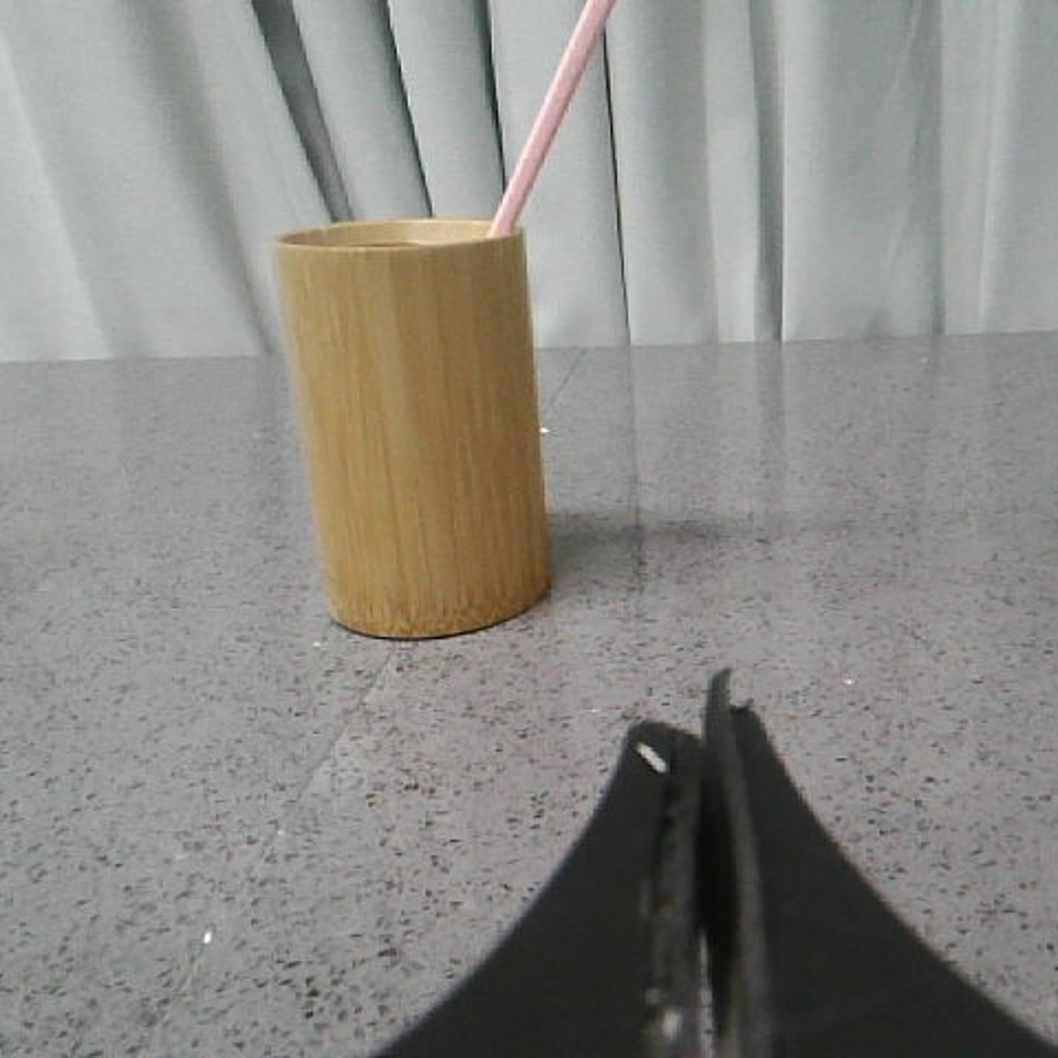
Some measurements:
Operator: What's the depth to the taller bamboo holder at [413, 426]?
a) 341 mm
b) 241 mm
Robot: a) 341 mm
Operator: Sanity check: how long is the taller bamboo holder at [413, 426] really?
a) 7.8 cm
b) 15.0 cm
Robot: b) 15.0 cm
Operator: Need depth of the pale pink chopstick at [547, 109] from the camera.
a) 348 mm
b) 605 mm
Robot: a) 348 mm
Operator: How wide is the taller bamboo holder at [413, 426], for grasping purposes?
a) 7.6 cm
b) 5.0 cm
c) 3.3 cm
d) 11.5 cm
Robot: a) 7.6 cm
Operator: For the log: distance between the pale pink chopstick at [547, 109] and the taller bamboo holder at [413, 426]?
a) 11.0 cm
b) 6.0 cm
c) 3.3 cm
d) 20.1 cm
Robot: a) 11.0 cm
